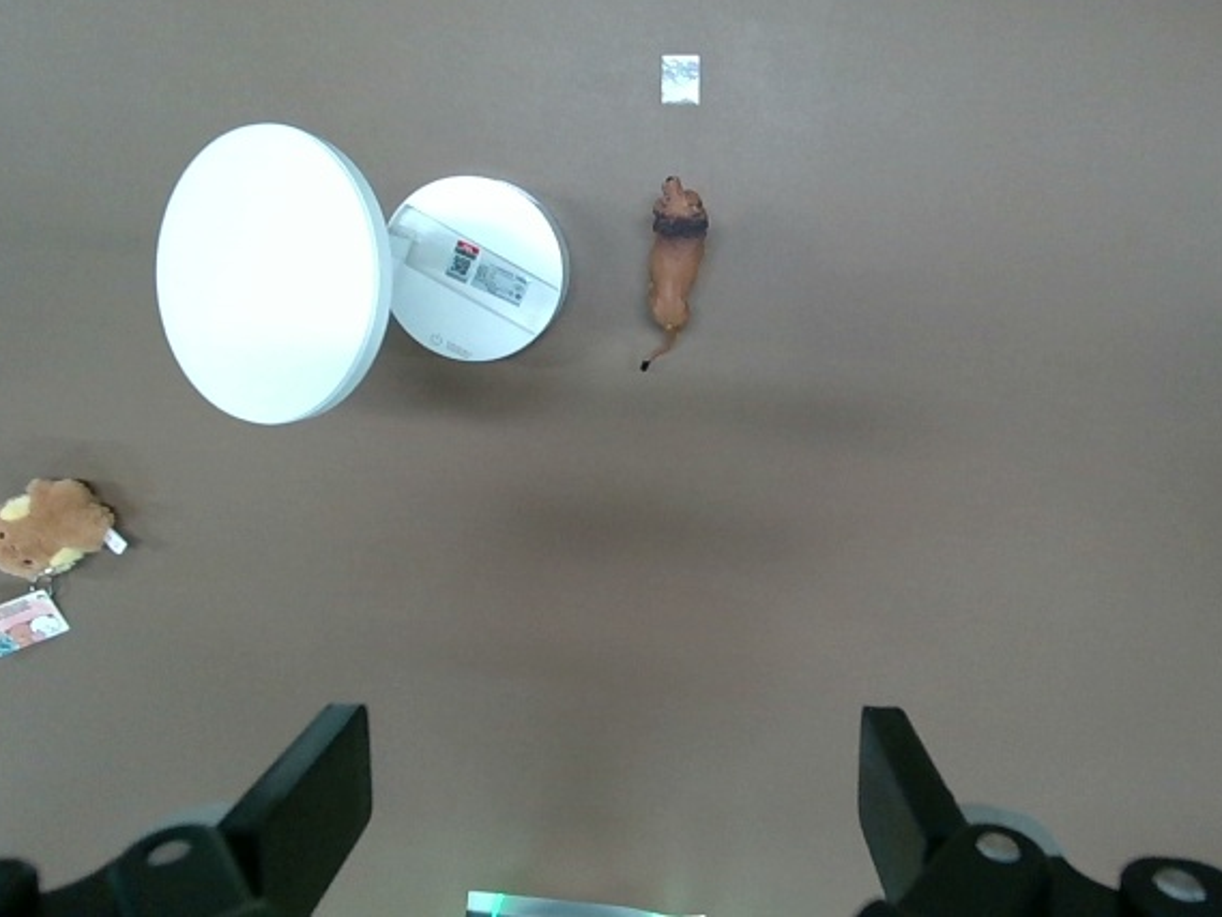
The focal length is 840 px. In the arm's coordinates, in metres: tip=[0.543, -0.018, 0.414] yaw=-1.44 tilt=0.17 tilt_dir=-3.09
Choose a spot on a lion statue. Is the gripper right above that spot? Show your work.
Lion statue: pixel (675, 273)
Spot straight below the gripper: (662, 346)
Gap right in the image ~ 0.010 m
Gap up in the image ~ 0.054 m
Image right, in the arm's axes = (cos(yaw), sin(yaw)) = (cos(-1.44), sin(-1.44)) = (0.130, -0.991)
Image up, in the arm's axes = (-sin(yaw), cos(yaw)) = (0.991, 0.130)
Move = gap right * image right + gap up * image up = 0.010 * (0.130, -0.991) + 0.054 * (0.991, 0.130) = (0.055, -0.003) m
Target = tip + move = (0.543, -0.018) + (0.055, -0.003) = (0.598, -0.021) m
Length of the move = sqrt(0.055**2 + (-0.003)**2) = 0.055 m
Lined up (within 0.02 m)? 0.055 >= 0.02, so no
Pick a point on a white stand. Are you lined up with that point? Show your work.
White stand: pixel (477, 269)
Spot straight below the gripper: (662, 346)
Gap right in the image ~ -0.118 m
Gap up in the image ~ 0.057 m
Image right, in the arm's axes = (cos(yaw), sin(yaw)) = (cos(-1.44), sin(-1.44)) = (0.130, -0.991)
Image up, in the arm's axes = (-sin(yaw), cos(yaw)) = (0.991, 0.130)
Move = gap right * image right + gap up * image up = -0.118 * (0.130, -0.991) + 0.057 * (0.991, 0.130) = (0.041, 0.124) m
Target = tip + move = (0.543, -0.018) + (0.041, 0.124) = (0.584, 0.106) m
Length of the move = sqrt(0.041**2 + 0.124**2) = 0.131 m
Lined up (within 0.02 m)? 0.131 >= 0.02, so no
